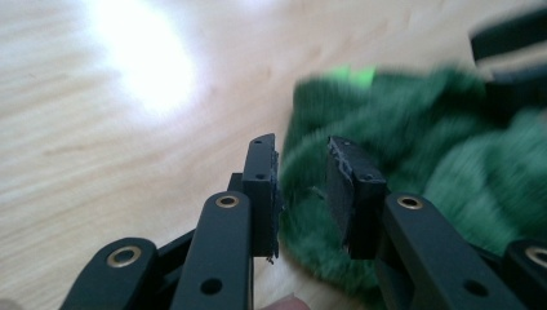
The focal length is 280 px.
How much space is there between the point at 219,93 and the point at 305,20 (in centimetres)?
13.3

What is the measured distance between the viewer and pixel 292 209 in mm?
116

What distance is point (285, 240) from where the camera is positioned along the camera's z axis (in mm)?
112

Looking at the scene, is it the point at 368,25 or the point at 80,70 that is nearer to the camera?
the point at 80,70

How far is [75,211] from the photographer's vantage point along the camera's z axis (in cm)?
12.7

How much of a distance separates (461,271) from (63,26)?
0.28m

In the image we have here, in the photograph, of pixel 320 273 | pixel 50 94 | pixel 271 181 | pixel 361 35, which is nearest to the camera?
pixel 271 181

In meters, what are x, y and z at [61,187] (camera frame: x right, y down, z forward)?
(-0.102, 0.016, 0.133)

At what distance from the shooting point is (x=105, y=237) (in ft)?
0.40

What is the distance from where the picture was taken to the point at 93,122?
6.26 inches

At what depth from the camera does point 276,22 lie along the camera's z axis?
253 mm

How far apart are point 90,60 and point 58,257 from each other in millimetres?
136

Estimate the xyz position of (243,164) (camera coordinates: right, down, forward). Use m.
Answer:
(-0.017, 0.005, 0.155)

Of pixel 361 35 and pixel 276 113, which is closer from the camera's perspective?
pixel 276 113

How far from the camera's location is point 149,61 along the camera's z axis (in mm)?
198

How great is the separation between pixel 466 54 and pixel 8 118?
357mm

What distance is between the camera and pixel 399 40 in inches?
10.39
